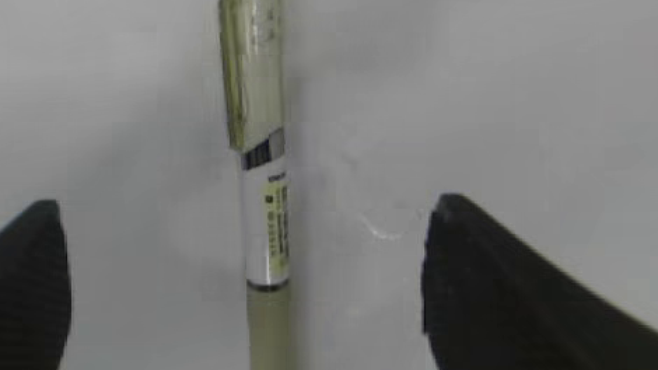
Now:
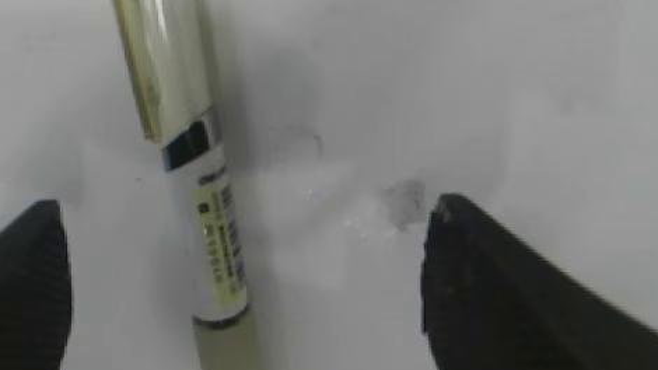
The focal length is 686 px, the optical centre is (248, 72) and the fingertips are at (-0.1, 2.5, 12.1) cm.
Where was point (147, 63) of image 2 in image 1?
[240, 92]
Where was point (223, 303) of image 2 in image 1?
[273, 271]
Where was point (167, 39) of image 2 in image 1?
[258, 76]
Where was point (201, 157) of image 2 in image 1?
[269, 163]
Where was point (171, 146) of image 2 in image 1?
[249, 153]
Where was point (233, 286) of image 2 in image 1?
[281, 260]
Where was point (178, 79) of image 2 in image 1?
[262, 105]
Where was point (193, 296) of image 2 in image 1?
[250, 265]
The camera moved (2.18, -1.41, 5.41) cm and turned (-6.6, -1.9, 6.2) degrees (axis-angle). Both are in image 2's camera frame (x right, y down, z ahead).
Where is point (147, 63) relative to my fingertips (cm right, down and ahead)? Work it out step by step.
Same point in image 1: (240, 92)
Lens distortion: small
With the camera's turn undone = (240, 92) rotated by (6.6, 1.9, -6.2) degrees = (261, 12)
Shift in x = 261 - 147 = 114 px
Pixels from centre = 261 - 248 = 13 px
Depth = (focal length * move right - pixels from centre * move ahead) / shift = (686 * 2.18 - 13 * 5.41) / 114 = (1495.48 - 70.33) / 114 = 1425.15 / 114 = 12.5 cm
Right of the camera = (x - centre x) * depth / focal length = (147 - 248) * 12.5 / 686 = -1.8 cm
Down from the camera = (y - centre y) * depth / focal length = (63 - 72) * 12.5 / 686 = -0.2 cm
From the fingertips = (right, down, depth) - fingertips = (-1.8, -0.2, 12.5) - (-0.1, 2.5, 12.1) = (-1.7, -2.7, 0.4) cm
If I closed now, would that point be between the fingertips? no
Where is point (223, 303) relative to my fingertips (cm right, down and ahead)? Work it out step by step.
Same point in image 1: (273, 271)
Lens distortion: small
With the camera's turn undone = (273, 271) rotated by (6.6, 1.9, -6.2) degrees = (312, 183)
Shift in y = 183 - 303 = -120 px
Pixels from centre = 183 - 72 = 111 px
Depth = (focal length * move down - pixels from centre * move ahead) / shift = (686 * (-1.41) - 111 * 5.41) / (-120) = (-967.26 - 600.51) / (-120) = -1567.77 / (-120) = 13.1 cm
Right of the camera = (x - centre x) * depth / focal length = (223 - 248) * 13.1 / 686 = -0.5 cm
Down from the camera = (y - centre y) * depth / focal length = (303 - 72) * 13.1 / 686 = 4.4 cm
From the fingertips = (right, down, depth) - fingertips = (-0.5, 4.4, 13.1) - (-0.1, 2.5, 12.1) = (-0.4, 1.9, 1.0) cm
If I closed now, would that point be between the fingertips? no
